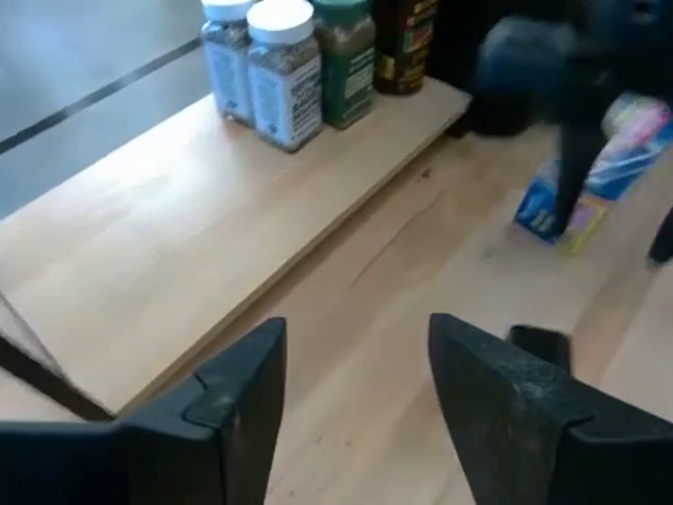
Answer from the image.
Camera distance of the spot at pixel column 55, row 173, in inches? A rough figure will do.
The camera is 63 inches from the spot at pixel column 55, row 173.
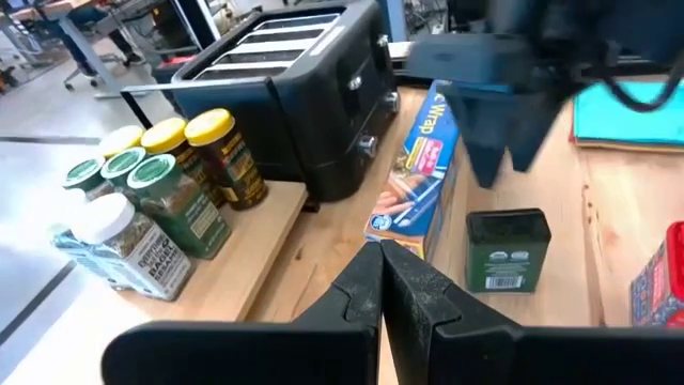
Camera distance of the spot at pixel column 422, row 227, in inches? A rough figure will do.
The camera is 12 inches from the spot at pixel column 422, row 227.
